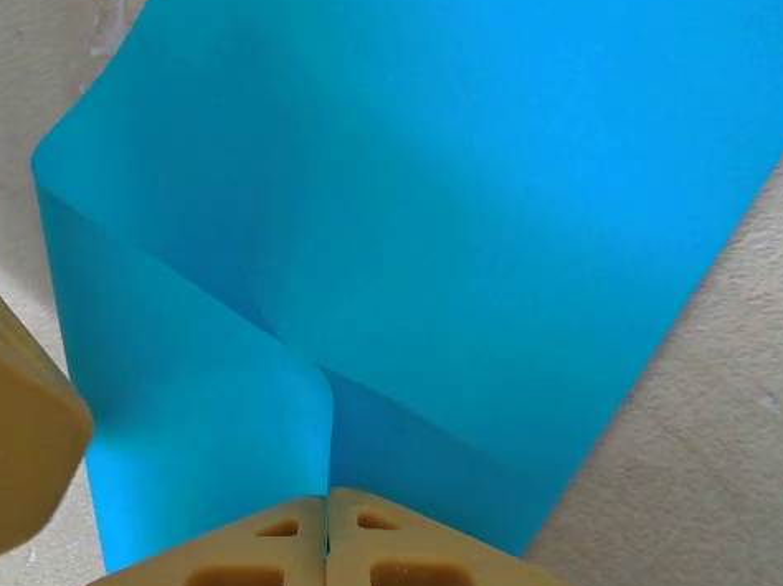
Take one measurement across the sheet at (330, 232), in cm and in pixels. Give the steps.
Physical size ~ 11.0 cm
Edge pixels: (43, 232), (732, 232)
Apparent size = 732 - 43 = 689 px
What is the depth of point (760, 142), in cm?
7.6
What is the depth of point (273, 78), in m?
0.102
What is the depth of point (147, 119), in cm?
11.2
